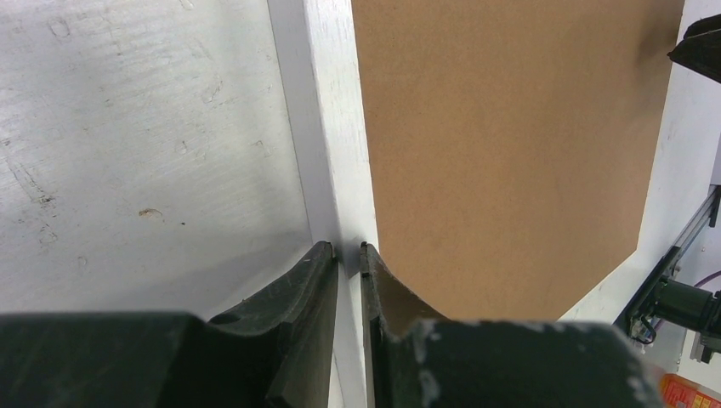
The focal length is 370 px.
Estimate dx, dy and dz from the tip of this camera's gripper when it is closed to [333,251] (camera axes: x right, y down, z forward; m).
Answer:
(-0.005, 0.001, 0.005)

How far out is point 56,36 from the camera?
9.8cm

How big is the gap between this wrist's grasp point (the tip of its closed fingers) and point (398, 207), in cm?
3.1

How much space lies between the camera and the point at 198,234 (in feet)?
0.437

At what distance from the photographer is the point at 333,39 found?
0.409ft

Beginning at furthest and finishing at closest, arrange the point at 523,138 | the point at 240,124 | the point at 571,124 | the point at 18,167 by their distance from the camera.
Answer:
the point at 571,124 → the point at 523,138 → the point at 240,124 → the point at 18,167

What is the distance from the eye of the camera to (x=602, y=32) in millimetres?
226

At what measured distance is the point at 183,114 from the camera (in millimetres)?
121

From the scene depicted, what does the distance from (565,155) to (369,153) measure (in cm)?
15.7

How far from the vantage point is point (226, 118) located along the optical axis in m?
0.129

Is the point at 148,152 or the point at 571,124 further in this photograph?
the point at 571,124

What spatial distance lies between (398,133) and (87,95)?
106 mm

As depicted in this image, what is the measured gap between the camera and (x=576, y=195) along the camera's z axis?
0.257 metres

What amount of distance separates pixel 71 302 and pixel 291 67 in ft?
0.345

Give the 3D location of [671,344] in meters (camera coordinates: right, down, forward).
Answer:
(0.672, 0.292, 0.781)

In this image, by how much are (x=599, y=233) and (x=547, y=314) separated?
0.084 metres

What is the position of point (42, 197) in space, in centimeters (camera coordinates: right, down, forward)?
(-9.1, -0.3, 10.4)

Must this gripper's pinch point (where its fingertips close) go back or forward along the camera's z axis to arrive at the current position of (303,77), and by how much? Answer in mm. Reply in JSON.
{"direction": "back", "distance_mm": 21}

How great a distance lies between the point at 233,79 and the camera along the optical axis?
0.127m

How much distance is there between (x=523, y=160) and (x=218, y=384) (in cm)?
20.5

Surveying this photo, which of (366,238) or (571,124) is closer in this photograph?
(366,238)

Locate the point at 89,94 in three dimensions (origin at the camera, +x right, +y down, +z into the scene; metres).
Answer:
(-0.078, -0.033, 0.105)

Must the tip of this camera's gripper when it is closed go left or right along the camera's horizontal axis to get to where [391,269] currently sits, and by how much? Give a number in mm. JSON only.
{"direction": "right", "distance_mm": 20}

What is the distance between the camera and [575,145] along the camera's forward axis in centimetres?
23.9

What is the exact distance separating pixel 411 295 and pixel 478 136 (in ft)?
0.385

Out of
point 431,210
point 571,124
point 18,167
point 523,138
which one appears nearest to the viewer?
point 18,167
